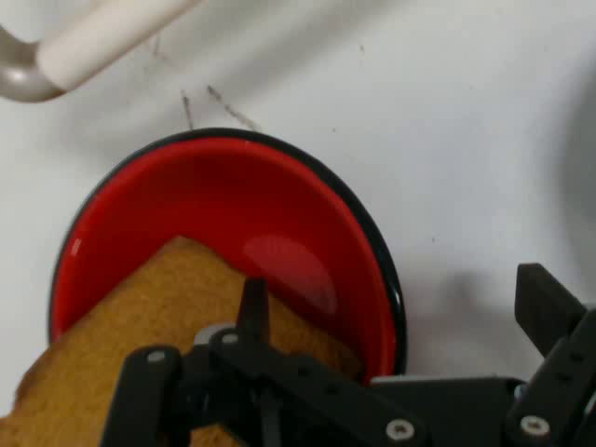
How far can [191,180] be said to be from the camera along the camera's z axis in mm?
242

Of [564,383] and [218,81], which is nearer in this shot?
[564,383]

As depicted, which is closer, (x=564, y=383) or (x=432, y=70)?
(x=564, y=383)

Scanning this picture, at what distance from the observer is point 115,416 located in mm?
108

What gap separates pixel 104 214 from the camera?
239 millimetres

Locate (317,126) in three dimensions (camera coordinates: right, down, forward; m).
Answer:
(0.008, -0.044, 0.255)

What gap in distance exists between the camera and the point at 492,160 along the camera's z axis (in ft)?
0.75

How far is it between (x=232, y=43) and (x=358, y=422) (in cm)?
21.5

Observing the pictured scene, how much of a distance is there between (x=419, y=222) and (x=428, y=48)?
74mm

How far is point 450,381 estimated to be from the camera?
11.8 cm

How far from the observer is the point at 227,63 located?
27.2 centimetres

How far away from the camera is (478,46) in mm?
234

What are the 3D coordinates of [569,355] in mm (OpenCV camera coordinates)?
(55, 27, 117)

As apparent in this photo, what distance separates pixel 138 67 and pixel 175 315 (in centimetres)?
13.1

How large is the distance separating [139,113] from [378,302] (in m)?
0.16

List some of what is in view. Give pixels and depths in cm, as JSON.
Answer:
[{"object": "red bowl", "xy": [280, 214], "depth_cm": 25.0}, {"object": "toast", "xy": [140, 326], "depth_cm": 23.7}]

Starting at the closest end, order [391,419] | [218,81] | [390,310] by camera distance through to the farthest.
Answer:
[391,419] → [390,310] → [218,81]

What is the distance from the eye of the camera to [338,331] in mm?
248
